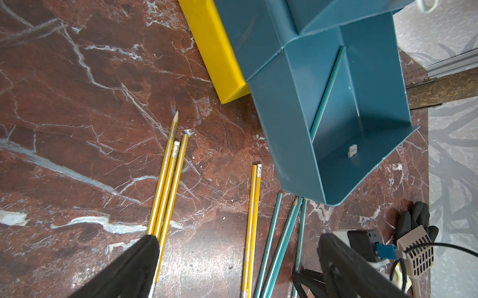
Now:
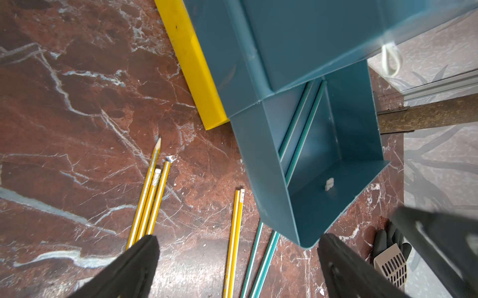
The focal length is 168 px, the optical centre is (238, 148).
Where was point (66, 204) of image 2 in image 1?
[94, 173]
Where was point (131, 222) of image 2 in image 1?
[154, 193]
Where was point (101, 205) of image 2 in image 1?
[125, 175]
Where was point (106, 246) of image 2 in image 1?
[131, 214]
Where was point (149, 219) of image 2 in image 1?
[170, 190]
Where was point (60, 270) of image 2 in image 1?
[91, 234]
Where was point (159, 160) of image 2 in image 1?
[178, 133]
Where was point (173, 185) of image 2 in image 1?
[192, 158]
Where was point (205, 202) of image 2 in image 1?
[223, 175]
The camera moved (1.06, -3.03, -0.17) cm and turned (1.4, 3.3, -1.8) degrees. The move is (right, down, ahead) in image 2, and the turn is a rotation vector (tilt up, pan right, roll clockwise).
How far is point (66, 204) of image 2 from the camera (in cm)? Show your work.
In image 1: (94, 173)
Lens distortion: small
Corrected for the turn = (94, 173) rotated by (-1.4, -3.3, 1.8) degrees = (75, 174)
Shift in y = 174 - 204 = -30 px
Pixels from centre = 174 - 148 = 26 px
Depth = (focal length * move down - pixels from centre * move ahead) / shift = (168 * (-3.03) - 26 * (-0.17)) / (-30) = (-509.04 - (-4.42)) / (-30) = -504.62 / (-30) = 16.8 cm
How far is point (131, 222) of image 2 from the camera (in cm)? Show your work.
In image 1: (154, 193)
Lens distortion: small
Corrected for the turn = (154, 193) rotated by (-1.4, -3.3, 1.8) degrees = (139, 196)
Shift in y = 196 - 222 = -26 px
Pixels from centre = 196 - 148 = 48 px
Depth = (focal length * move down - pixels from centre * move ahead) / shift = (168 * (-3.03) - 48 * (-0.17)) / (-26) = (-509.04 - (-8.16)) / (-26) = -500.88 / (-26) = 19.3 cm
